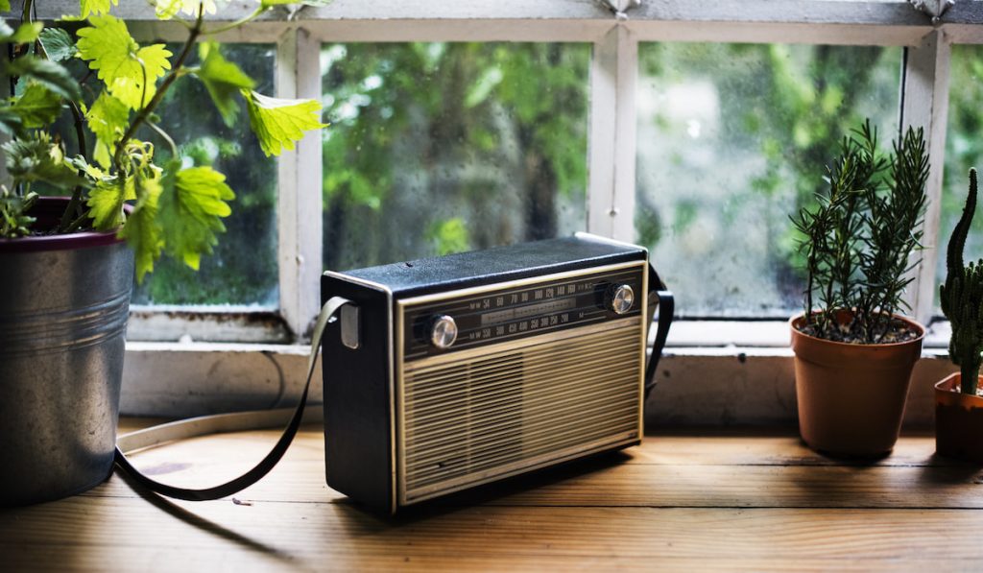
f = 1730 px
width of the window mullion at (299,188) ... 0.04 meters
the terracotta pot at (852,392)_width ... 0.11 meters
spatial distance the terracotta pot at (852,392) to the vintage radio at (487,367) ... 0.34 meters
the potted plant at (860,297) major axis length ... 0.29 meters
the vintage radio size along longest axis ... 0.30 meters
